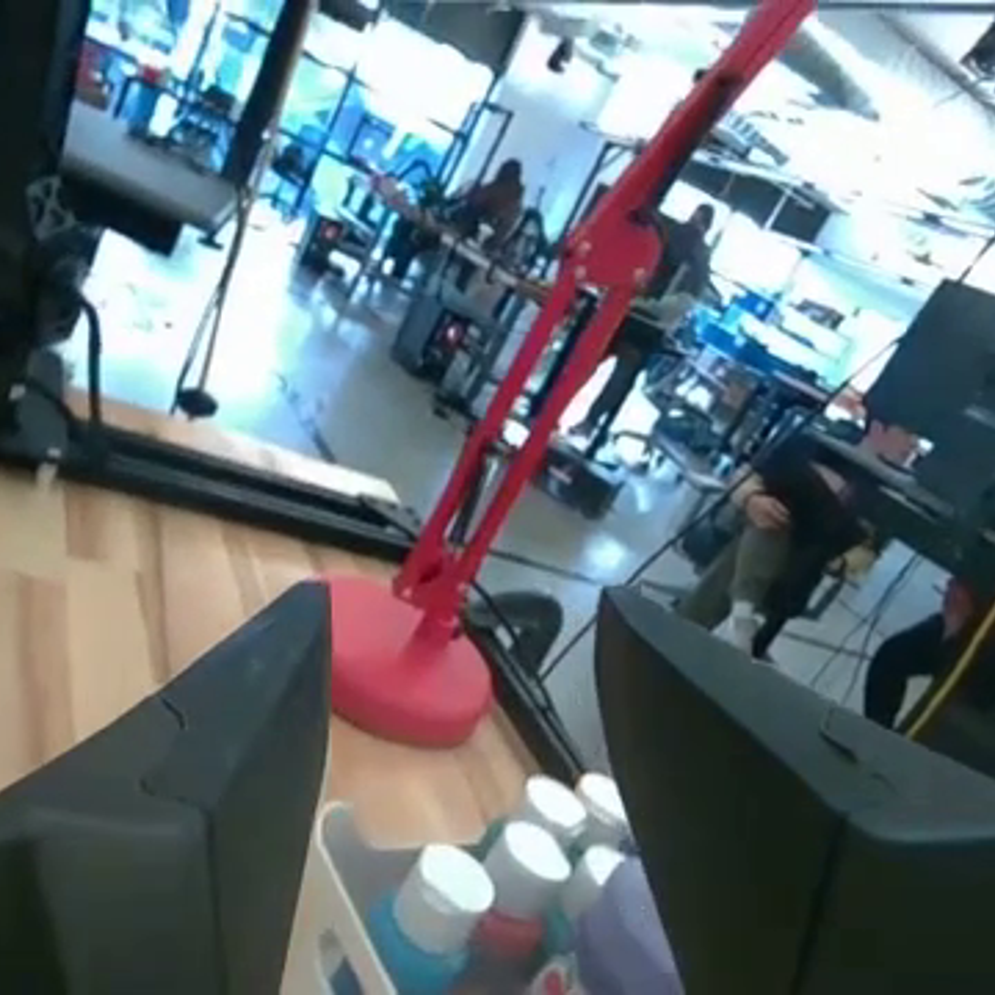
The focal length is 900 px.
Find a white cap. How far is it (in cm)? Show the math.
Position in the image: (443, 896)
Endpoints: (414, 944), (469, 858)
Size in pixels = sqrt((469 - 414)**2 + (944 - 858)**2) = 102 px
Actual size ~ 3.1 cm
Depth = focal length * actual size / size in pixels = 900 * 3.1 / 102 = 27.4 cm
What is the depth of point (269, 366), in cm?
427.5
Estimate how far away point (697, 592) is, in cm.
306.9
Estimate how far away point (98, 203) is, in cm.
100.7
